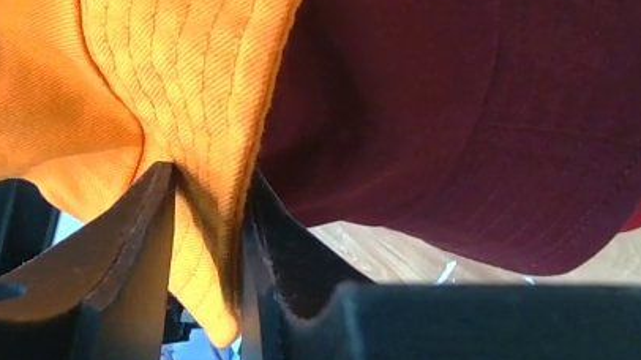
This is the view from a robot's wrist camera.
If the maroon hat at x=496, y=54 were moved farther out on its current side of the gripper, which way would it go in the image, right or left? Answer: right
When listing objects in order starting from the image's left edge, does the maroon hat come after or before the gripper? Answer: after
